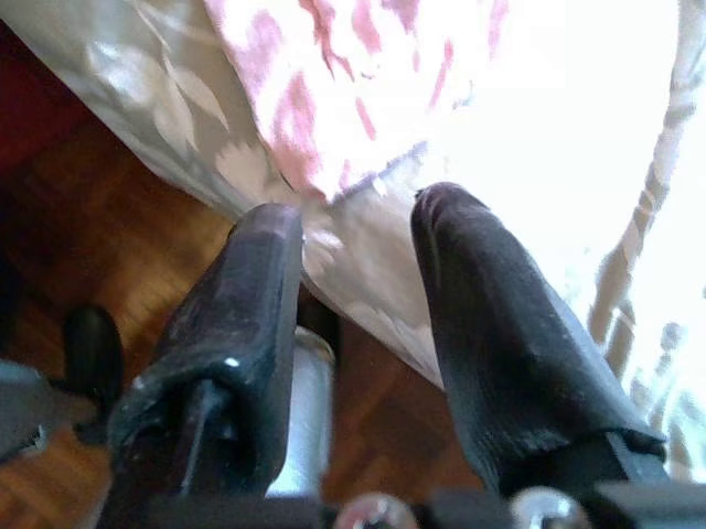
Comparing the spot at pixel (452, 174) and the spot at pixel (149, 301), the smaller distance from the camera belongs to the spot at pixel (452, 174).
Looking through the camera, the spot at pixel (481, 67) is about 23.2 centimeters away.
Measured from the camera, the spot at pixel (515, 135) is 24.0 centimeters away.
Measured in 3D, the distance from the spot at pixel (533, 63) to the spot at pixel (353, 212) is 12.7 centimeters.
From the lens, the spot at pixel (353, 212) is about 25.7 centimeters away.
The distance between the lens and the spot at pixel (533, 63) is 23.7 centimeters.
